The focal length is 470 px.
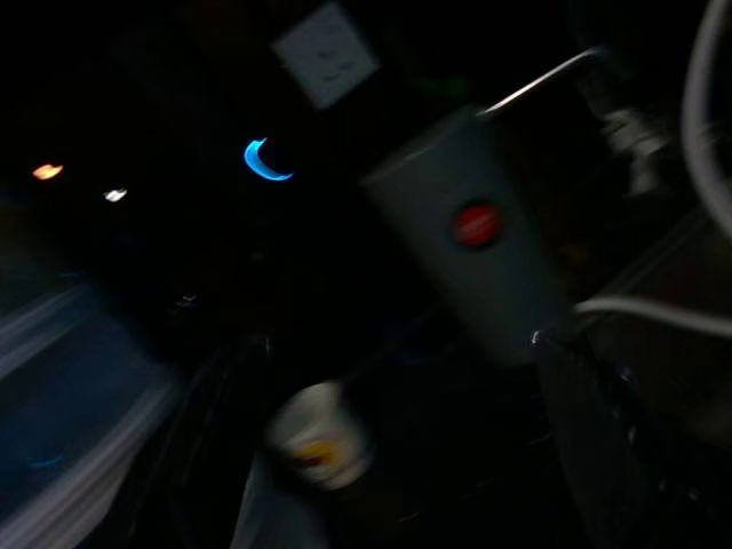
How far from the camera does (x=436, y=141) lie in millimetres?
404

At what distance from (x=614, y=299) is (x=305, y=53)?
0.44 m

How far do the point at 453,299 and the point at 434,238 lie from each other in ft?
0.24

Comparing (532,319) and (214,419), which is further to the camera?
(532,319)

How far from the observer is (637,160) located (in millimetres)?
559

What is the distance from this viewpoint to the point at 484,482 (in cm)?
40.5

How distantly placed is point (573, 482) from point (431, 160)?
343 millimetres

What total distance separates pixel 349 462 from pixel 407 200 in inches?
10.89

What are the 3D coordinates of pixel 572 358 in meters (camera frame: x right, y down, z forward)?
(0.040, 0.017, 0.090)

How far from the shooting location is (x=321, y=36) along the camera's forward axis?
527 millimetres

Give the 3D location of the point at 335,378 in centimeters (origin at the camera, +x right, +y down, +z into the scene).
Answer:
(-4.0, 13.2, 57.1)

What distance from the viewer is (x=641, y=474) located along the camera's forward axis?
6.5cm

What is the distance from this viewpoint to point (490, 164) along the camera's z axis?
0.41 m

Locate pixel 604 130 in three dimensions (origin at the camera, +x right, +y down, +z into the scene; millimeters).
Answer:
(292, -172, 573)

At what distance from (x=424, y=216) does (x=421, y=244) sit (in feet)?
0.10

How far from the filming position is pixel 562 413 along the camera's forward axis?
0.308 feet

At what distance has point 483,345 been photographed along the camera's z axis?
507 millimetres

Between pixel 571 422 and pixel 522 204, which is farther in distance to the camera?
pixel 522 204

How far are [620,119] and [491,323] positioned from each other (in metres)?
0.29

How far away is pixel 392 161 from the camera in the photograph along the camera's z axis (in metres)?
0.43

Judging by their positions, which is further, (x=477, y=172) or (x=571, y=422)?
(x=477, y=172)

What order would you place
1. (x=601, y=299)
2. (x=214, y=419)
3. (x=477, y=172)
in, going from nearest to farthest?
(x=214, y=419), (x=477, y=172), (x=601, y=299)

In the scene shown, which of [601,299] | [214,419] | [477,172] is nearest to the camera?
[214,419]
